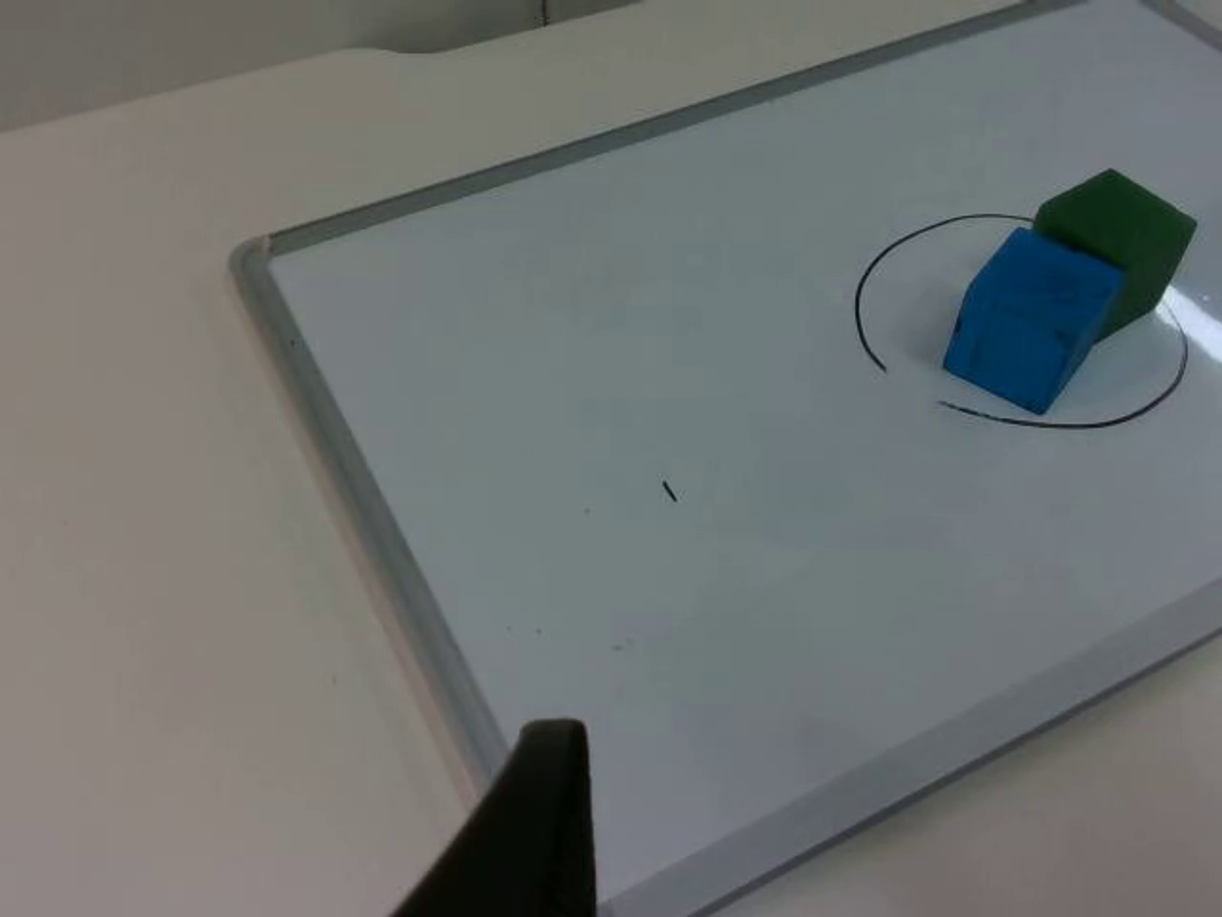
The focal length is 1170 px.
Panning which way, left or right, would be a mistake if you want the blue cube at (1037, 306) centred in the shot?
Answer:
Left.
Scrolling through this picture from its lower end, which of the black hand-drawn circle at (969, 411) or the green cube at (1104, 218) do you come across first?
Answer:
The black hand-drawn circle.
